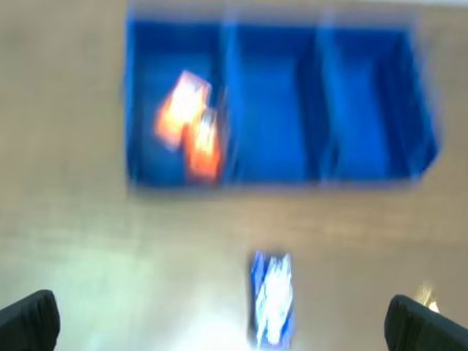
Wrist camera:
Which way should the end effector shift to line up with the blue three-bin tray near [273, 105], left or right?

right

How far off is the blue three-bin tray near [273, 105] from whoever took this picture?

39.8 centimeters

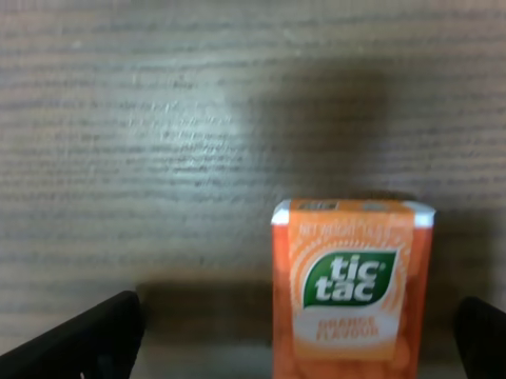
Which way should the end effector shift to line up with the orange candy box near [351, 290], left or right?

right

How far off is the orange candy box near [351, 290] from whoever took this picture?

7.5 centimeters

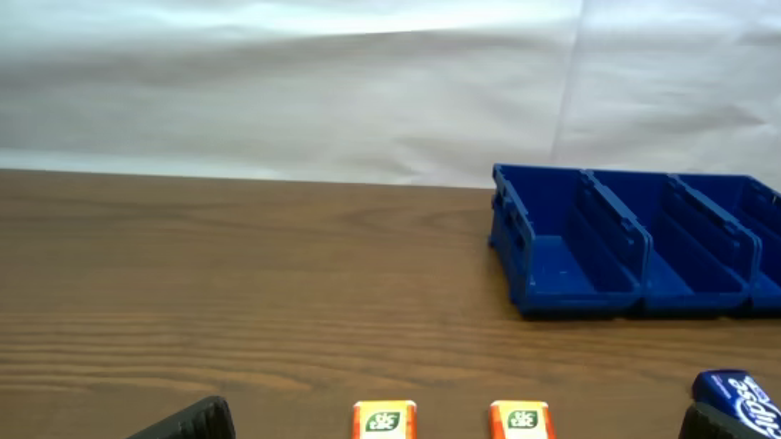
Which way should the end effector shift to line up with the tray near [571, 298], left or right?

right

How far off is the blue packet near [757, 408] from whoever took this picture?

29.5 centimeters

